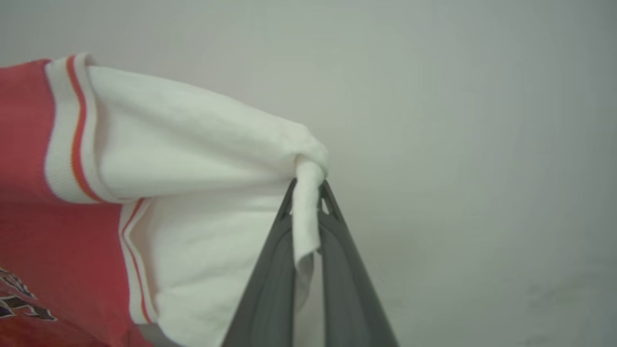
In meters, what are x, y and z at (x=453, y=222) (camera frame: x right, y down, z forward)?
(0.145, 0.050, 0.230)

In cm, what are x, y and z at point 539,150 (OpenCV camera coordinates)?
(20.6, -1.9, 20.0)

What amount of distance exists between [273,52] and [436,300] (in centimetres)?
31.5

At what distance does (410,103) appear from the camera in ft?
0.622

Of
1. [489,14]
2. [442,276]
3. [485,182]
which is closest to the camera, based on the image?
[489,14]

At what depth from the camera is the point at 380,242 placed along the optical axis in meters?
0.242

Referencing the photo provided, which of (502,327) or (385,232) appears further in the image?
(502,327)

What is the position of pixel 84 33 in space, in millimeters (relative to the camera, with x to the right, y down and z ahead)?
(-180, -111, 177)

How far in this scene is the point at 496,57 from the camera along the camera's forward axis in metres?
0.174

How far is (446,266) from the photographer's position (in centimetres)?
25.1

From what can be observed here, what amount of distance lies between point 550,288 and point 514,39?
287mm

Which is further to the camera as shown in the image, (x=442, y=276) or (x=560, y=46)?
(x=442, y=276)

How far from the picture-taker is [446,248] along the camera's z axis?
0.242m

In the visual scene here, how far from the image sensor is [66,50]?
18.2 centimetres

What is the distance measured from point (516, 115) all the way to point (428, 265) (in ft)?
0.549

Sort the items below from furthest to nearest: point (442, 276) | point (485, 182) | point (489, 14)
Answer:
1. point (442, 276)
2. point (485, 182)
3. point (489, 14)

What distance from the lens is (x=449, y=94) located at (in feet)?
0.609

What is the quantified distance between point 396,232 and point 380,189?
5.2 centimetres

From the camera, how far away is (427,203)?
0.732 ft

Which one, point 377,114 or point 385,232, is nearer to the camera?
point 377,114

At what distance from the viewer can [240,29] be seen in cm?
17.3

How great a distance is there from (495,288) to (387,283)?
128 millimetres

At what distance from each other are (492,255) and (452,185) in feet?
0.342
